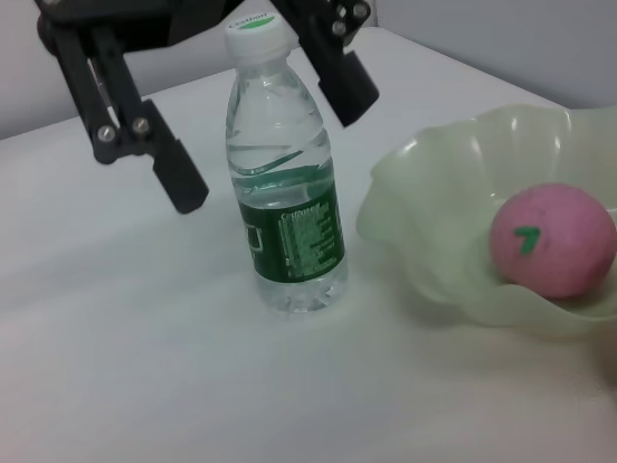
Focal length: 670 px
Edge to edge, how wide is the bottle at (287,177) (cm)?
5.8 cm.
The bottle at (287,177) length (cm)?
17.8 cm.
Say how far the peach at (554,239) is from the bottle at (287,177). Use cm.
14.6 cm.
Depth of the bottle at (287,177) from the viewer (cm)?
37.2 cm.
